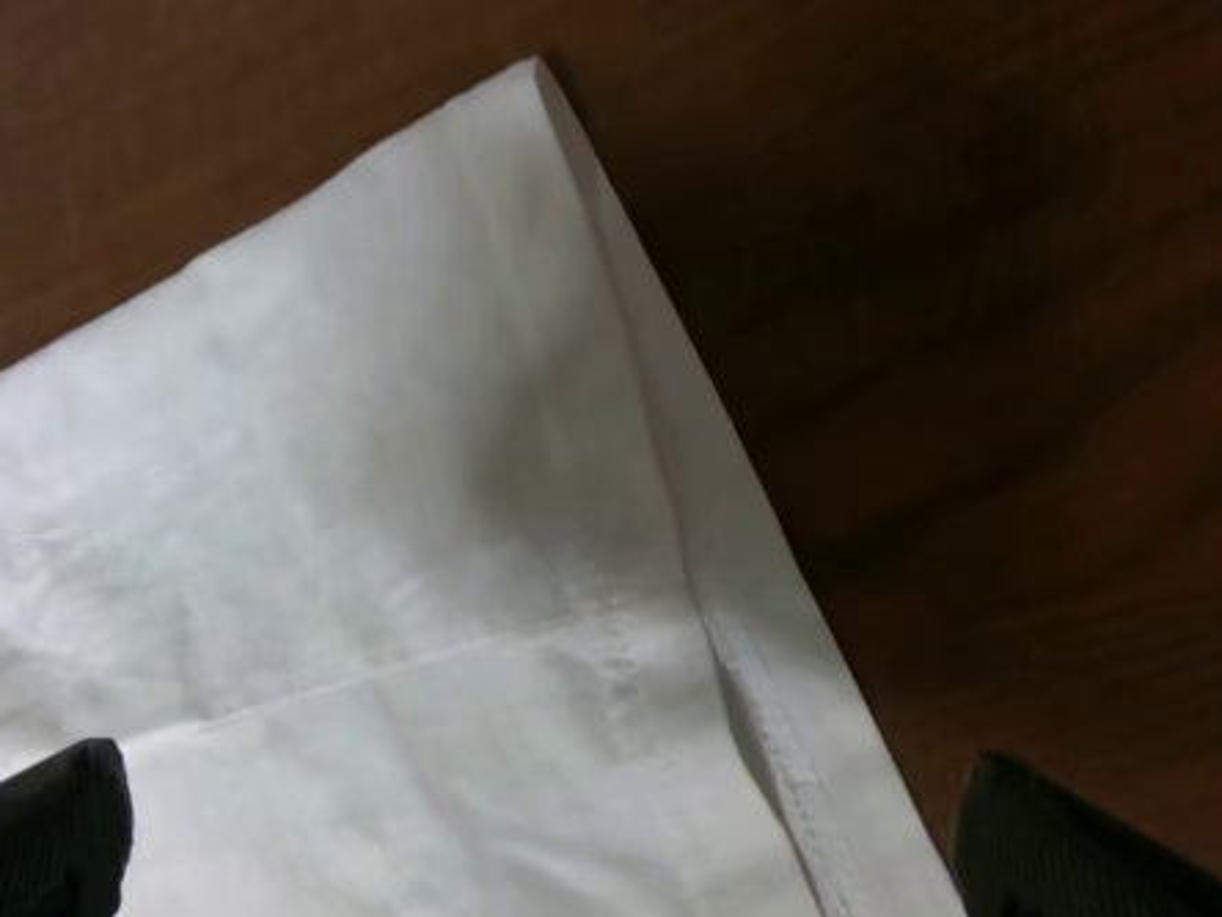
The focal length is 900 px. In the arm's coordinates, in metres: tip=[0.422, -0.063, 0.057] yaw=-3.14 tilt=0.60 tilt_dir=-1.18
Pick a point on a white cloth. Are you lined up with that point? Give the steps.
White cloth: pixel (334, 538)
Going straight down, the gripper lands at: (639, 728)
Error right in the picture ≈ -0.064 m
Error up in the picture ≈ 0.035 m
Picture right, in the arm's axes = (cos(yaw), sin(yaw)) = (cos(-3.14), sin(-3.14)) = (-1.000, -0.002)
Picture up, in the arm's axes = (-sin(yaw), cos(yaw)) = (0.002, -1.000)
Move = error right × picture right + error up × picture up = -0.064 × (-1.000, -0.002) + 0.035 × (0.002, -1.000) = (0.064, -0.035) m
New position = tip + move = (0.422, -0.063) + (0.064, -0.035) = (0.486, -0.098) m
Distance to move = √(0.064² + (-0.035)²) = 0.073 m
Lined up (within 0.02 m)? 0.073 ≥ 0.02, so no
